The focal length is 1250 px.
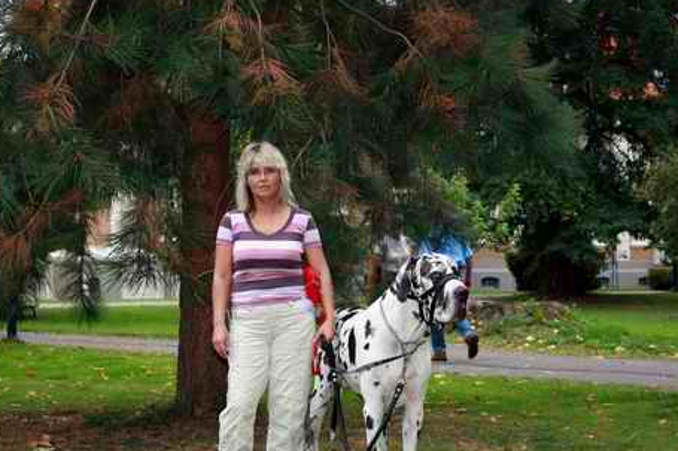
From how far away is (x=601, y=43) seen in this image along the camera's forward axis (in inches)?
1291

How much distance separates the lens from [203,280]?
790cm

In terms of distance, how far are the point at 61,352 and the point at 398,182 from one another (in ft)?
32.4

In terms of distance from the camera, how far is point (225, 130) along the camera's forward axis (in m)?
9.28

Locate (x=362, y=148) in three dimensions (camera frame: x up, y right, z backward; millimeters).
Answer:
(528, 162, -8532)

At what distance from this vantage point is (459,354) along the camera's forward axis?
17.0m

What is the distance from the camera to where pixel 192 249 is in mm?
7699

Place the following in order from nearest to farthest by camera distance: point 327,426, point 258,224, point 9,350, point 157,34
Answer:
point 258,224 → point 157,34 → point 327,426 → point 9,350

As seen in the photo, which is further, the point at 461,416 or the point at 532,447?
the point at 461,416

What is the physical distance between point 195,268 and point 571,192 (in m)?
25.4

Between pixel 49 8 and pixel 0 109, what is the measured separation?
778 millimetres

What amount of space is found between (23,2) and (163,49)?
3.28ft

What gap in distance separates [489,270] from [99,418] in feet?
138

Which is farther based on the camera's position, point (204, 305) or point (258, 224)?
point (204, 305)

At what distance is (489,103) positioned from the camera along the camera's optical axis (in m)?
8.50

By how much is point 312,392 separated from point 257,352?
2.20 ft

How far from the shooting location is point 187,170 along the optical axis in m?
8.49

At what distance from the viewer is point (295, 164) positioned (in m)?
7.64

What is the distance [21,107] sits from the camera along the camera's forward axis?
7.25 meters

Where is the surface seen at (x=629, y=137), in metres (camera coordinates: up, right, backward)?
(2.38, 7.86, -33.90)

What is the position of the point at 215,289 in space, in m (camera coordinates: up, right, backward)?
(-0.33, -0.64, -6.43)

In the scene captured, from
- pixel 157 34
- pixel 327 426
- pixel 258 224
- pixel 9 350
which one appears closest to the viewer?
pixel 258 224

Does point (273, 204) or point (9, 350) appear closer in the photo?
point (273, 204)
